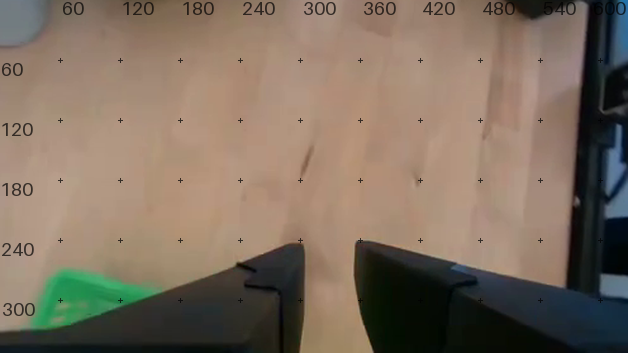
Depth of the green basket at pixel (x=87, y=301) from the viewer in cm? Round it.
Around 22 centimeters
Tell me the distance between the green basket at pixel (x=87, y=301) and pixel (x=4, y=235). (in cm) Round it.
Around 7 centimeters
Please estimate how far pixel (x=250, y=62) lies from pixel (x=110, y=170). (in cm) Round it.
Around 13 centimeters
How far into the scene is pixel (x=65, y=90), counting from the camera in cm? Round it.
Around 26 centimeters
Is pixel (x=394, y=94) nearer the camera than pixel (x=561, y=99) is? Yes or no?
Yes
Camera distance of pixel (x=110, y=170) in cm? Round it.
Around 26 centimeters
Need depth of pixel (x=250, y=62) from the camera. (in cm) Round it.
Around 30 centimeters
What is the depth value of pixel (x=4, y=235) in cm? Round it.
Around 24 centimeters
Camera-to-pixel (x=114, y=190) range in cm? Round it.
Around 26 centimeters
